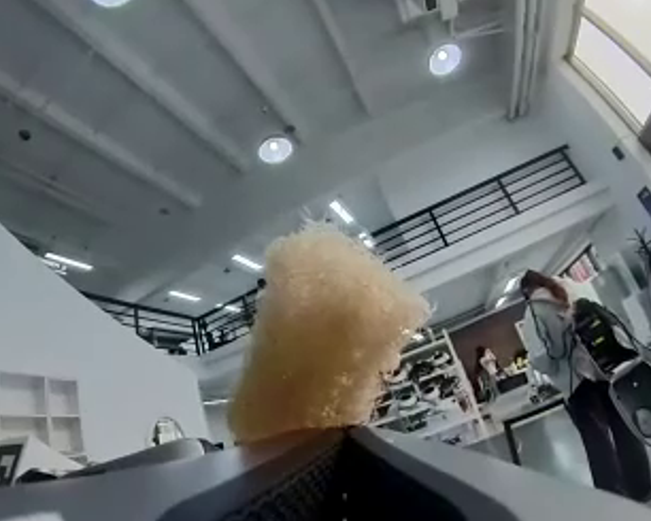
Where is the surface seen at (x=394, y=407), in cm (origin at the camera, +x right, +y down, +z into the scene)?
(105.8, 229.1, 464.8)

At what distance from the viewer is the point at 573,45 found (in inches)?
136.47

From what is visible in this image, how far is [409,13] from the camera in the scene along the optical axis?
3.660 meters

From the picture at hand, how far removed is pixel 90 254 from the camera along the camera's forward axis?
6.778 metres

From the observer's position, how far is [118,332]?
3.101 meters

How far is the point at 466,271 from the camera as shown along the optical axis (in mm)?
4611

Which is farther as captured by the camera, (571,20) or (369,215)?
(369,215)

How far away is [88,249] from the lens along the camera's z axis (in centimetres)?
668.7

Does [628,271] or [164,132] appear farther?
[164,132]

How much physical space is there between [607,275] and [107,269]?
1051.4 cm

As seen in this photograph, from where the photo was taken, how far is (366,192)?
651.3 cm

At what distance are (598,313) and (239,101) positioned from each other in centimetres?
578.0

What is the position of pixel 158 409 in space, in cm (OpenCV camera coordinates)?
(-186.0, 161.6, 315.9)

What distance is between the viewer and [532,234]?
4.340 meters

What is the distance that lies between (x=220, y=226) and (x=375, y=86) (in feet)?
13.643

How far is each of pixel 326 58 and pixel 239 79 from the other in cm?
147.9

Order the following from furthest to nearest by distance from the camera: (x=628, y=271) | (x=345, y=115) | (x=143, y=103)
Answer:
1. (x=345, y=115)
2. (x=143, y=103)
3. (x=628, y=271)

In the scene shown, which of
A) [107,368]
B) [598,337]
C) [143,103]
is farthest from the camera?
[143,103]

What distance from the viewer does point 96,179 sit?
17.644ft

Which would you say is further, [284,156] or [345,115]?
[345,115]

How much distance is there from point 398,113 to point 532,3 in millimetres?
3092

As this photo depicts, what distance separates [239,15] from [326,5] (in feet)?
4.119

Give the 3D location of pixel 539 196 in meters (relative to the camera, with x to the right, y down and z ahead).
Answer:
(3.483, -1.081, 4.595)
